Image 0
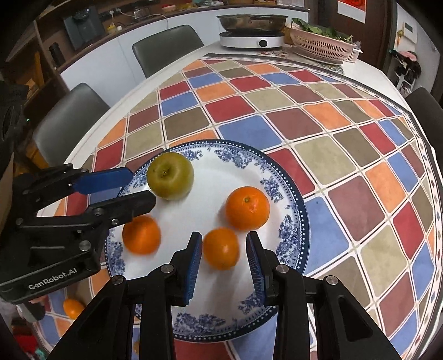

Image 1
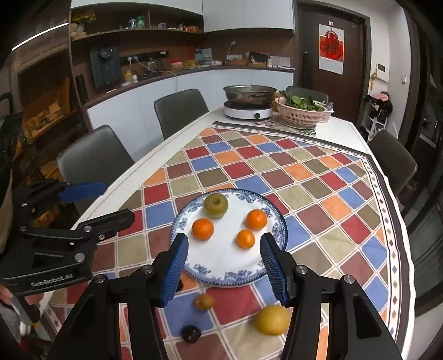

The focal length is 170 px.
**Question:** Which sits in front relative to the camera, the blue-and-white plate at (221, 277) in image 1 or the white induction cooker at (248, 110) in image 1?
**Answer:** The blue-and-white plate

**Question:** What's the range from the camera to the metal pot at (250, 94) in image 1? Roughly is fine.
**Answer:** 25 inches

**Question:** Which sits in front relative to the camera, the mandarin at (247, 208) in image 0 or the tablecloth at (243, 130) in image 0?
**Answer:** The mandarin

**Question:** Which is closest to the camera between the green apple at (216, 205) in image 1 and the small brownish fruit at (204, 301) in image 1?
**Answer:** The small brownish fruit

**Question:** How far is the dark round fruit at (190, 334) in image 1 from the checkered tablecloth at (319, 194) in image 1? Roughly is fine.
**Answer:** 15 inches

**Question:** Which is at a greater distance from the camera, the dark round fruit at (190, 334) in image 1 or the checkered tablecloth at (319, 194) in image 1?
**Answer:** The checkered tablecloth

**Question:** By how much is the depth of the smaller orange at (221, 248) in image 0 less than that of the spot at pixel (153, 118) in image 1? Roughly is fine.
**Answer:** 38 inches

